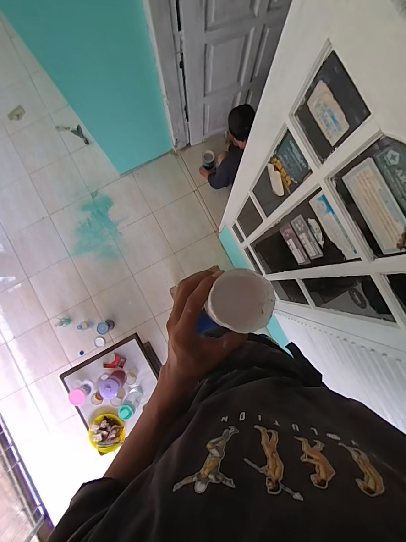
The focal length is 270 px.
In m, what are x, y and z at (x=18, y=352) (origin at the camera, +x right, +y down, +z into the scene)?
(-1.628, 0.720, 2.357)

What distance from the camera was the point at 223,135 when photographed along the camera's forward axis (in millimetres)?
2141

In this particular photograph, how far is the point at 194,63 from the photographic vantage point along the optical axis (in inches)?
56.49

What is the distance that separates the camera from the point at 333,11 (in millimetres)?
353

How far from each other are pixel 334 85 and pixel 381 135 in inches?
4.58

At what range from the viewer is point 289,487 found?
8.18 inches

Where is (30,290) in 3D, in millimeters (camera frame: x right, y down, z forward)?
(-1470, 170, 2279)

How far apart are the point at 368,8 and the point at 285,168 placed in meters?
0.39

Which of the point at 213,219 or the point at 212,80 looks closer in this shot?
the point at 212,80

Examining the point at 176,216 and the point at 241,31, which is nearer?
the point at 241,31

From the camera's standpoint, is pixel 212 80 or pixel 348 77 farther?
pixel 212 80

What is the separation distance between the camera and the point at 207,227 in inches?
92.38

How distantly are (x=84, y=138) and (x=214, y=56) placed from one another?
4.171ft

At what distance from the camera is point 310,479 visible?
8.43 inches

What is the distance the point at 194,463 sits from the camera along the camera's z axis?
24.0 centimetres

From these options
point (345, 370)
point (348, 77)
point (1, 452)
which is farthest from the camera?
point (1, 452)

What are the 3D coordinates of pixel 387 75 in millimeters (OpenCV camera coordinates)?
(227, -240, 329)

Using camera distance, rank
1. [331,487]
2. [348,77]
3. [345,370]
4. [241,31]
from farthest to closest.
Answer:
1. [241,31]
2. [345,370]
3. [348,77]
4. [331,487]

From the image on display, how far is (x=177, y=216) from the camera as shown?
2319 mm

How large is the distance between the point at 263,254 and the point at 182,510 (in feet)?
6.40

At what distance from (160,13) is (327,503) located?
156.0 centimetres

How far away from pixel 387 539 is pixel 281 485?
69 mm

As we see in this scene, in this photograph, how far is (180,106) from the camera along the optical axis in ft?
5.65
